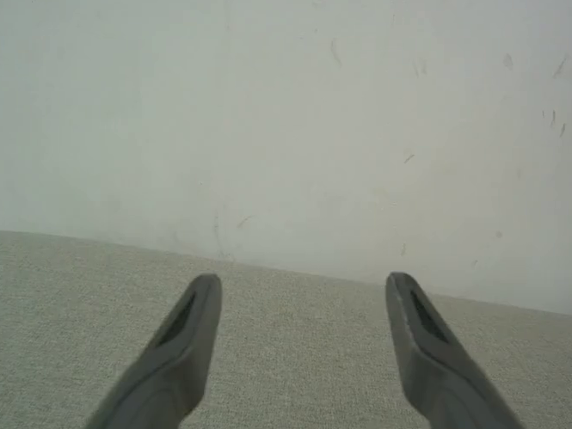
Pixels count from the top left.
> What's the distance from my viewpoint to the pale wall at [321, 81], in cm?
51.3 cm.
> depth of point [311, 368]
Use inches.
12.0 in.
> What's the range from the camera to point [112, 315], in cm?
33.9 cm.
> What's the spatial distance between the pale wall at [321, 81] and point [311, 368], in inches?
13.5 in.
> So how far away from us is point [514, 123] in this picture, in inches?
20.2 in.
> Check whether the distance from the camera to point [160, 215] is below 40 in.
Yep.
